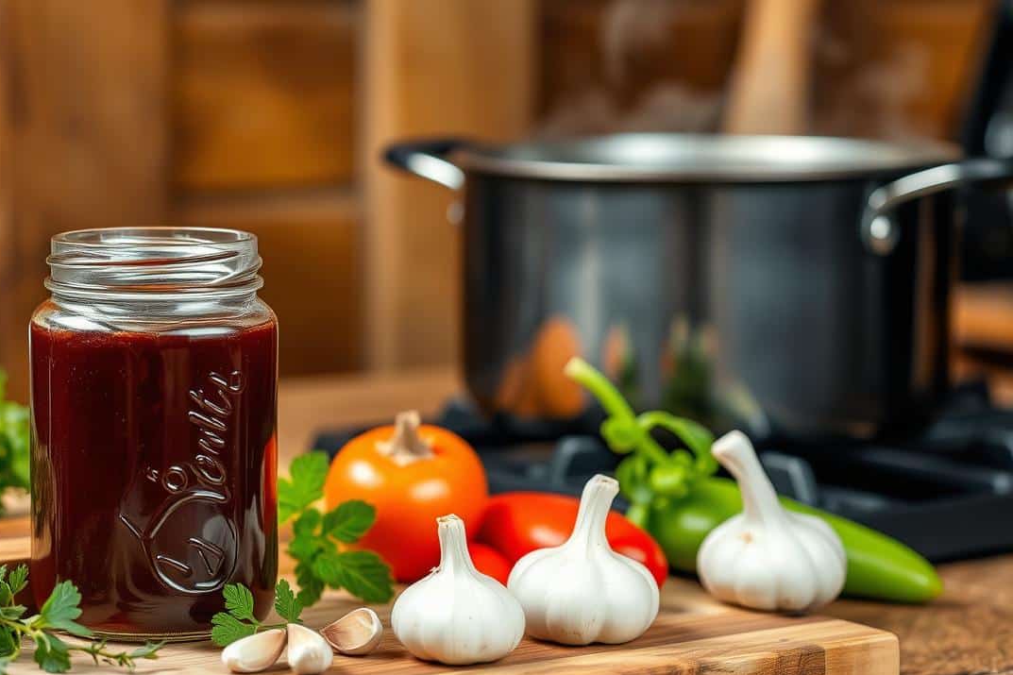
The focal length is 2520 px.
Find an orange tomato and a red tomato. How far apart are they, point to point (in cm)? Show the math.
Orange tomato: pixel (409, 489), depth: about 87.7 cm
Red tomato: pixel (556, 525), depth: about 88.1 cm
Difference in the image plane: about 5.3 cm
Depth difference = 88.1 - 87.7 = 0.4 cm
Distance = sqrt(difference in the image plane^2 + depth difference^2) = sqrt(5.3^2 + 0.4^2) = 5.3 cm
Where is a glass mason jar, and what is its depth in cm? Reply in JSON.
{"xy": [156, 430], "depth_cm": 79.1}
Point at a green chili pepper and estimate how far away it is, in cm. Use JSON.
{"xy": [714, 497], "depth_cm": 92.0}
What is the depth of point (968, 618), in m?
0.892
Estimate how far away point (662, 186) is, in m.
0.987
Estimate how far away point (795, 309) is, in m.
0.991
